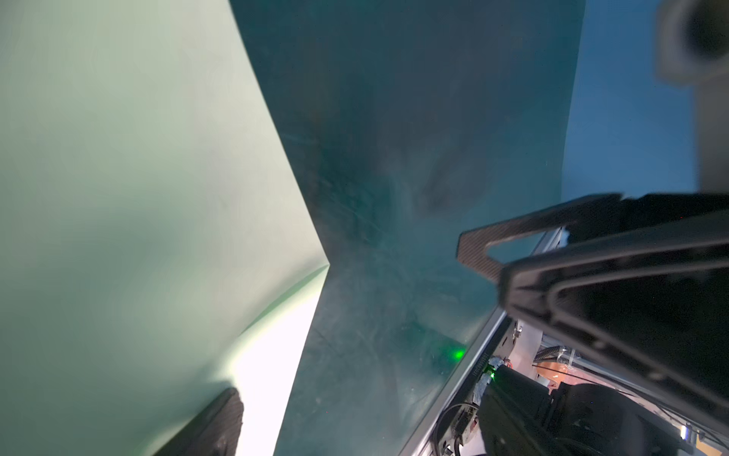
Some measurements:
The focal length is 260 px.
I'd like to know the distance between the paper at <138, 198> and the point at <229, 351>. (Unit: inches) Number only.
2.3
I'd like to know the distance between the point at <136, 252> and the point at <317, 413>. (Unit: inches) Number only.
4.5
I'd like to know the distance between the point at <384, 149> and the point at <240, 228>. (Unit: inches) Number only.
2.9
I'd like to know the distance between the point at <354, 91> and the point at <360, 405>. (Unit: inches) Number only.
6.5
Distance from camera: which is greater, the point at <354, 91> or the point at <136, 252>?
point at <354, 91>
